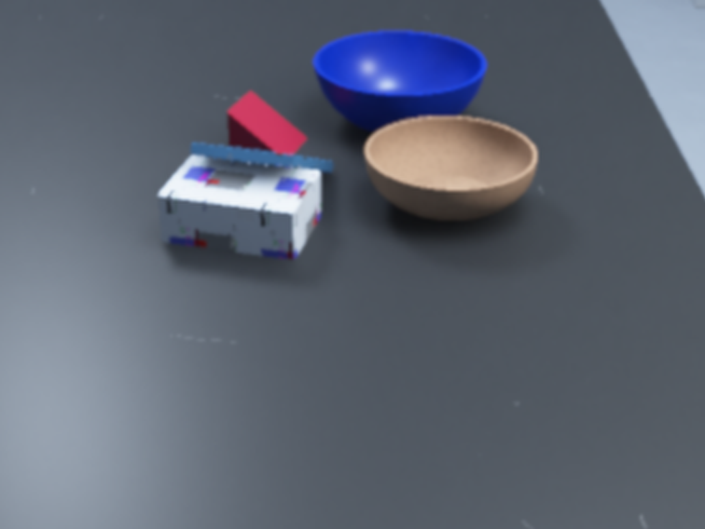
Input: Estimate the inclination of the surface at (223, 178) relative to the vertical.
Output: about 90°
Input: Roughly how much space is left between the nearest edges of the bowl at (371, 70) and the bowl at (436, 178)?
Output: about 1.8 cm
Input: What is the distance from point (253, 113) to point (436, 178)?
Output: about 15.1 cm
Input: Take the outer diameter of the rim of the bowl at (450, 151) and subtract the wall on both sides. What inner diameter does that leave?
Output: about 11.2 cm
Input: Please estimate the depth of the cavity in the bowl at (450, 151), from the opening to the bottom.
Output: about 3.4 cm
